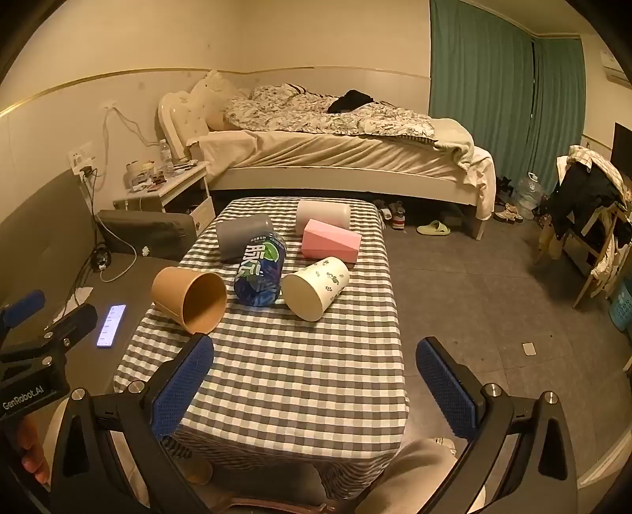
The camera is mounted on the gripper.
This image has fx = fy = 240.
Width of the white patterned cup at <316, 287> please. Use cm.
It measures about 6.1 cm.
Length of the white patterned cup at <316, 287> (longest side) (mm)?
Best guess, 99 mm.
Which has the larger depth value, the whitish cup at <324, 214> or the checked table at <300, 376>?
The whitish cup, it's more distant.
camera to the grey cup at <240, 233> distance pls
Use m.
Looks like 0.411 m.
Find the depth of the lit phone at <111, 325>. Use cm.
I'd estimate 52.3 cm.
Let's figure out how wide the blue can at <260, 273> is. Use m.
My estimate is 0.059 m.
